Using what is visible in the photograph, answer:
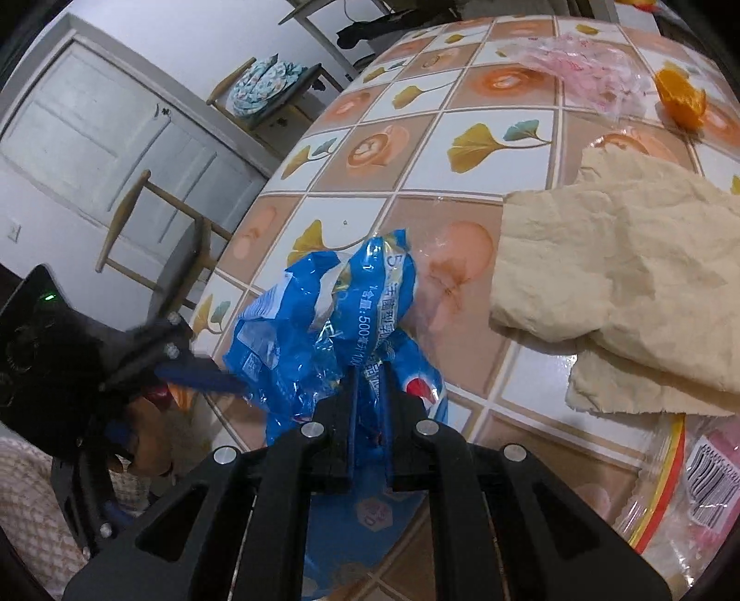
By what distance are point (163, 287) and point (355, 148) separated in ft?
2.602

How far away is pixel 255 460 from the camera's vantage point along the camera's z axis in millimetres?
66

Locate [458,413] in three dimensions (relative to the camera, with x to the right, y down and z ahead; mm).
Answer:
(37, 44, 106)

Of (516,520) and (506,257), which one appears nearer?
(516,520)

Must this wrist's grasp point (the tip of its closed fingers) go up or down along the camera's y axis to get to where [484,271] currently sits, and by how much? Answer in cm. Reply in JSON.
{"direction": "up", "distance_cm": 5.2}

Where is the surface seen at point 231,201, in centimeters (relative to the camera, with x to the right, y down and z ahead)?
(-84.8, -64.9, 155.1)

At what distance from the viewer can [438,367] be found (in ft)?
0.387

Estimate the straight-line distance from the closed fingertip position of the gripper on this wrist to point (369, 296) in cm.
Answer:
4.6

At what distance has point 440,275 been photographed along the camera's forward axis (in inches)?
5.34

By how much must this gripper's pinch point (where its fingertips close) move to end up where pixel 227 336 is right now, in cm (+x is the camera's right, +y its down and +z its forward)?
(-12.3, -0.9, 9.6)

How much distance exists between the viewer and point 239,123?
1083mm

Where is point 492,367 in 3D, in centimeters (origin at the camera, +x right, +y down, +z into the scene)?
(5.0, 2.5, 10.5)

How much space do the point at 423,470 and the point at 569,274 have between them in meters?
0.089

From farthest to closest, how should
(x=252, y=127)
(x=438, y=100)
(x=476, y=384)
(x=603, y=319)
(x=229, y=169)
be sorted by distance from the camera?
(x=229, y=169), (x=252, y=127), (x=438, y=100), (x=476, y=384), (x=603, y=319)

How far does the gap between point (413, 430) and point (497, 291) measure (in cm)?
6.5

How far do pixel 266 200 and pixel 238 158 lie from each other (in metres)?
1.584

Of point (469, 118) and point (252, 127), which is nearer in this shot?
point (469, 118)

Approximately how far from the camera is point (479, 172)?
146 millimetres

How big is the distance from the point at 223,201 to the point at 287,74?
85.5 cm

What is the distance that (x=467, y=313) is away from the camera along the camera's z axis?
12.0cm

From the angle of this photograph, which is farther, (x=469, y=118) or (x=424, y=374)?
(x=469, y=118)

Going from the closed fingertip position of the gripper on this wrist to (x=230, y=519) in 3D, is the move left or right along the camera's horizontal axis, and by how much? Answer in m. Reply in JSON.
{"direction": "left", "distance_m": 0.034}

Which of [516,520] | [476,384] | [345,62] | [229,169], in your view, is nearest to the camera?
[516,520]

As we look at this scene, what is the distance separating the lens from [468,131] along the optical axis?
164 mm

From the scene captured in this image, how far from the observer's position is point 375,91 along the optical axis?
277 mm

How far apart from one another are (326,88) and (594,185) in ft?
5.136

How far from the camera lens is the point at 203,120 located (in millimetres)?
1187
